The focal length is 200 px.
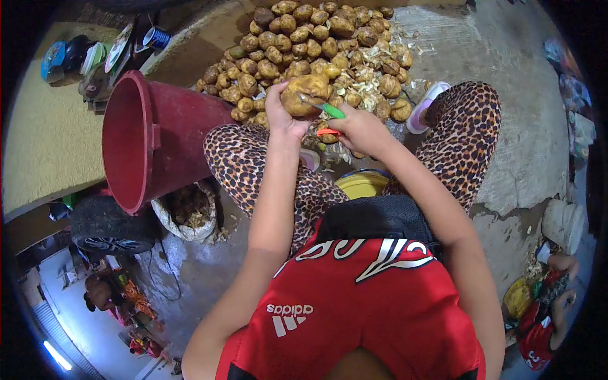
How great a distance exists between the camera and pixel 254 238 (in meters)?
0.334

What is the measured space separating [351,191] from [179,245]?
1.211m

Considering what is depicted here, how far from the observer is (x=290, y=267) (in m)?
0.241

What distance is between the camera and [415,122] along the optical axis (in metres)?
0.581

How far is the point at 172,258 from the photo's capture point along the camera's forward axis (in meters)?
1.145

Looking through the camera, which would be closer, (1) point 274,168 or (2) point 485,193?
(1) point 274,168

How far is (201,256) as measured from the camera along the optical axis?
1060 mm

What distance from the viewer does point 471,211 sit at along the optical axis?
64.6 centimetres

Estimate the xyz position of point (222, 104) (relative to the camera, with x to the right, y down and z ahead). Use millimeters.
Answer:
(-326, -342, 697)

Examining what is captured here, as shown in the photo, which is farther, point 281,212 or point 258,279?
point 281,212

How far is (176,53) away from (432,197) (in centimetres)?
92.1

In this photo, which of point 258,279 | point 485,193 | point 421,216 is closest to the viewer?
point 258,279

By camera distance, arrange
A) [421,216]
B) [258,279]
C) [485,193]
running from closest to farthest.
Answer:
[258,279] → [421,216] → [485,193]

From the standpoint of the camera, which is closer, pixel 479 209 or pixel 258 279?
pixel 258 279

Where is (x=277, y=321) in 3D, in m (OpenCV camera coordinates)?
(-0.027, 0.140, 0.172)

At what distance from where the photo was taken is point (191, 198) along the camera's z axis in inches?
34.36

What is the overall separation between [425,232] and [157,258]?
69.36 inches

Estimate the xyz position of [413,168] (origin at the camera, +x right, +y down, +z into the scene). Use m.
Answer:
(0.188, -0.034, 0.293)

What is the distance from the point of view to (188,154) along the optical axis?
0.495 metres

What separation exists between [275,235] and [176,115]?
420 millimetres

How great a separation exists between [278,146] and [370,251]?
0.215m

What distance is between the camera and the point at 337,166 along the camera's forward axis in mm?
782

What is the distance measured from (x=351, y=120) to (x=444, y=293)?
284 millimetres
